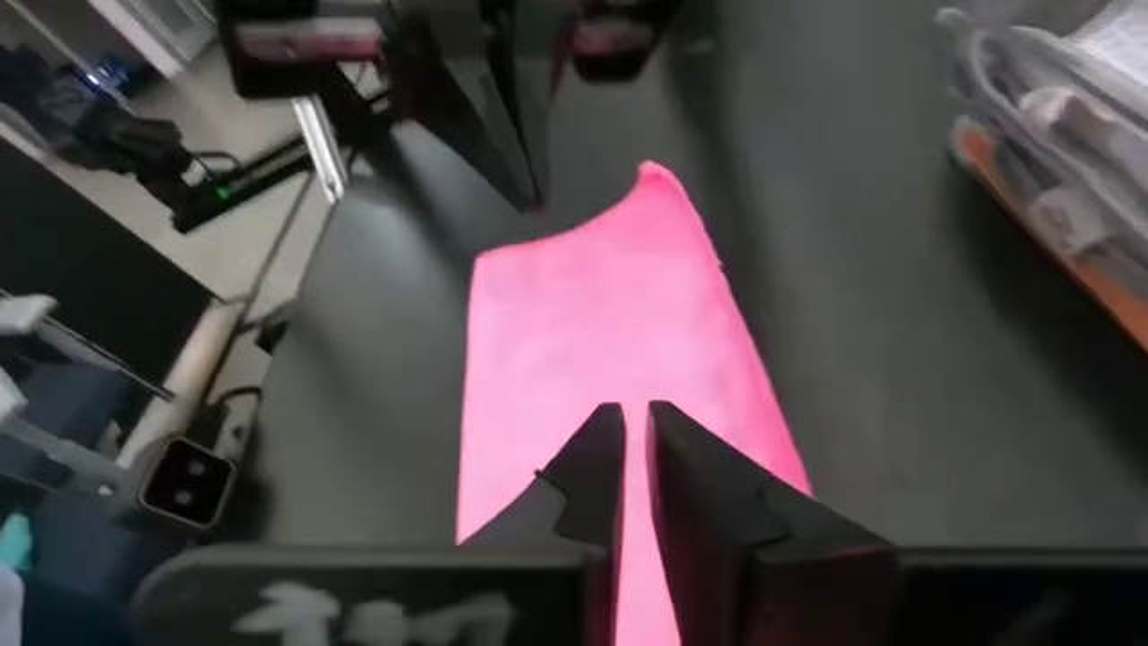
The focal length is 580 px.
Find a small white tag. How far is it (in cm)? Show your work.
Location: (1066, 221)
Edges: (1040, 195), (1091, 245)
Size in the image = sqrt((1091 - 1040)^2 + (245 - 195)^2) = 71 px
Physical size ≈ 2.4 cm
Depth = focal length * physical size / size in the image = 580 * 2.4 / 71 = 19.6 cm
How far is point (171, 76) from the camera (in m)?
4.565
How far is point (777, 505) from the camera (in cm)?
6.6
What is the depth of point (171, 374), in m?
2.161
